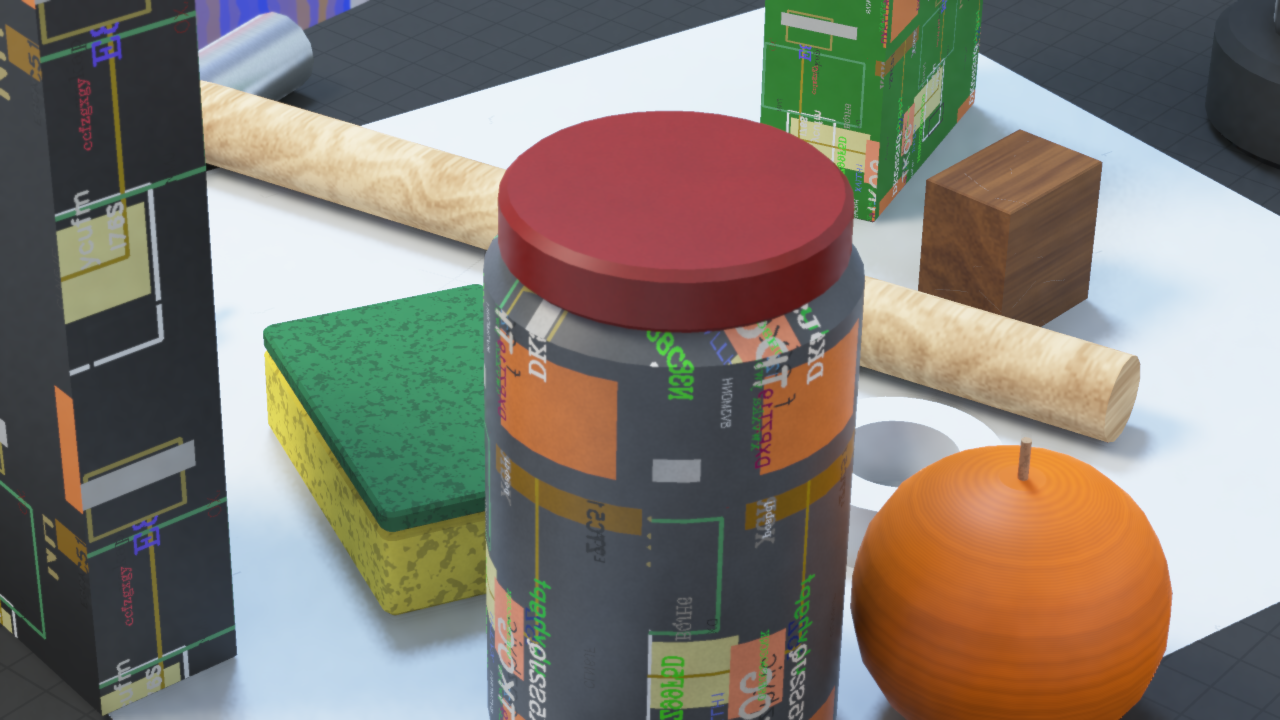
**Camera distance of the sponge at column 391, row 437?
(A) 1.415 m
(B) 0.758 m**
B

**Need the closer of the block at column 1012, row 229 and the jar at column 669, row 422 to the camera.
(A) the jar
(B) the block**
A

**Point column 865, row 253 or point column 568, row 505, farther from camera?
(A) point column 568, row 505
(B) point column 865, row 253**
B

